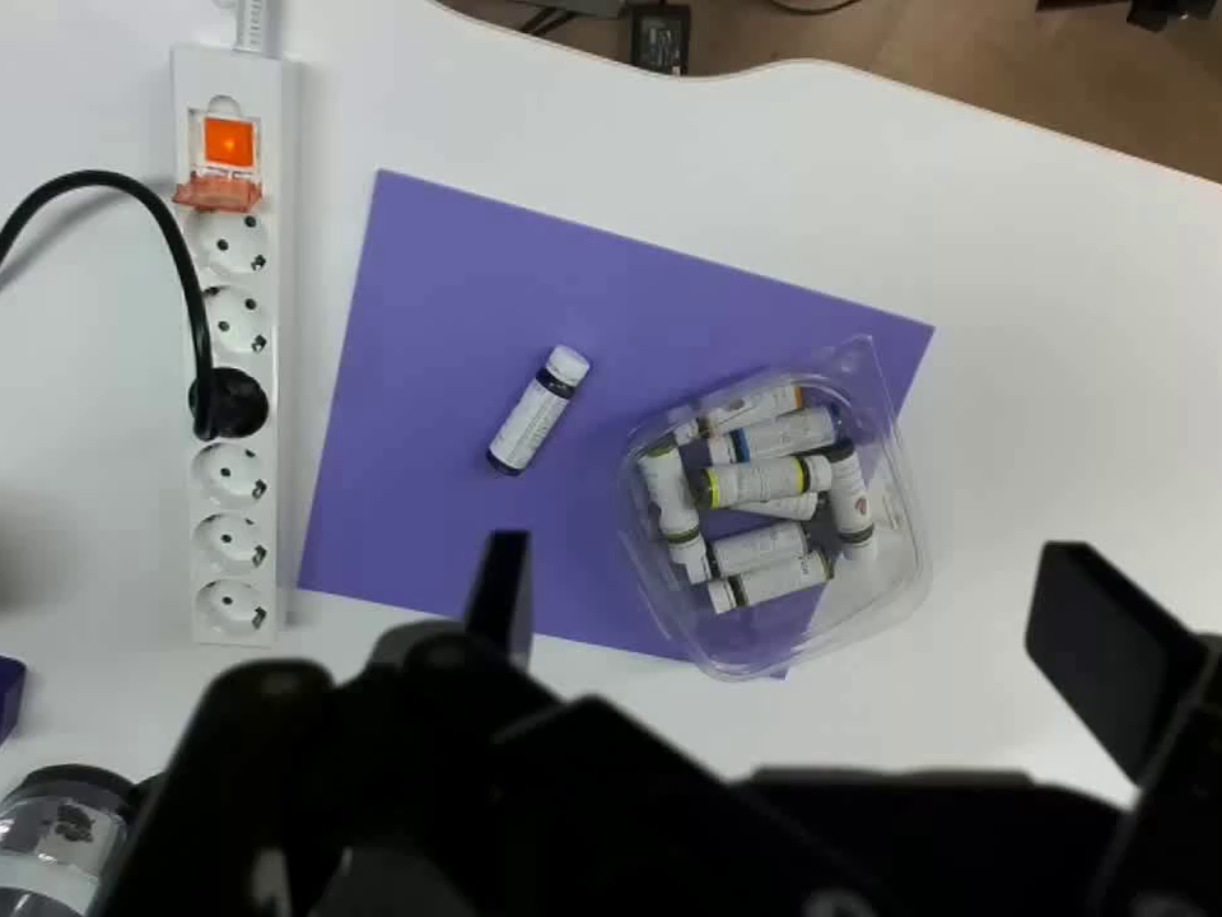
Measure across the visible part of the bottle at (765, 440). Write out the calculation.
Actual size ~ 7.4 cm
Edges: (710, 454), (834, 423)
Apparent size = sqrt((834 - 710)**2 + (454 - 423)**2) = 128 px
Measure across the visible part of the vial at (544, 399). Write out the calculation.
Actual size ~ 8.0 cm
Edges: (498, 469), (576, 352)
Apparent size = sqrt((576 - 498)**2 + (469 - 352)**2) = 141 px
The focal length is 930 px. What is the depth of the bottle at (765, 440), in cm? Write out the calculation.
Distance = focal length * actual size / apparent size = 930 * 7.4 / 128 = 53.8 cm
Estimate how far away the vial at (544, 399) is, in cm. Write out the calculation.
Distance = focal length * actual size / apparent size = 930 * 8.0 / 141 = 52.8 cm
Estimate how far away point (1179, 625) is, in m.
0.129
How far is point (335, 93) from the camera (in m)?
0.465
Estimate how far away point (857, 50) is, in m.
1.205
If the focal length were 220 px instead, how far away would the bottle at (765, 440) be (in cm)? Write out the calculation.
Distance = focal length * actual size / apparent size = 220 * 7.4 / 128 = 12.7 cm
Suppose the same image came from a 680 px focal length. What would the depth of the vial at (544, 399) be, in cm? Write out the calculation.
Distance = focal length * actual size / apparent size = 680 * 8.0 / 141 = 38.6 cm
